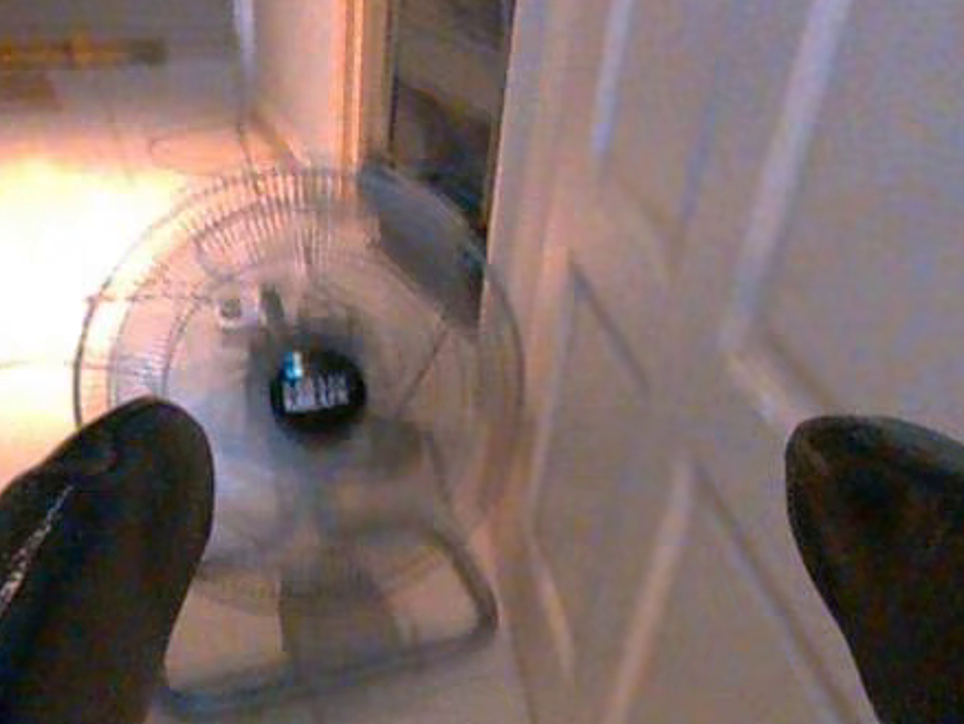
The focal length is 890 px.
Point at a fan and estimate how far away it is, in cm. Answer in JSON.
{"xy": [318, 309], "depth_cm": 88.2}
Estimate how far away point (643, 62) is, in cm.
66.6
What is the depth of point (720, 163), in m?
0.55
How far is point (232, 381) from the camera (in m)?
0.87
